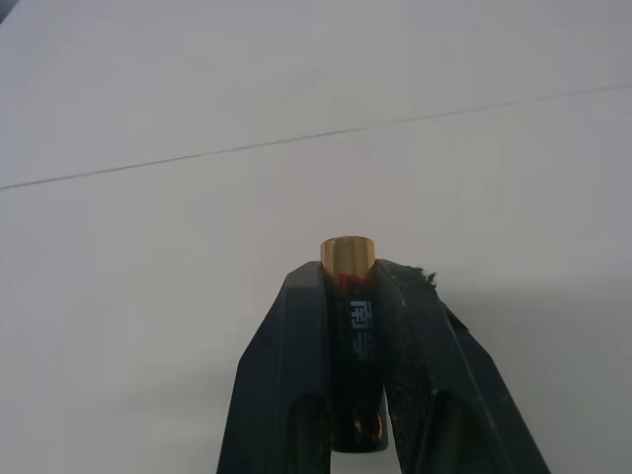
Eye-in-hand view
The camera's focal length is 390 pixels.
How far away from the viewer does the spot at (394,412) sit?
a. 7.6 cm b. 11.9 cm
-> a
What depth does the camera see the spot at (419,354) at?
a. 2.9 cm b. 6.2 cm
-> b
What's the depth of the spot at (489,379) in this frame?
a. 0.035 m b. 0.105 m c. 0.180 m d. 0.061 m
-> d
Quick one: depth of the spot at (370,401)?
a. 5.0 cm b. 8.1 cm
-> b
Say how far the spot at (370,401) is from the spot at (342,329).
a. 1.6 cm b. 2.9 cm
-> a
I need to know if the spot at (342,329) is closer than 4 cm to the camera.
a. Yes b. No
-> b
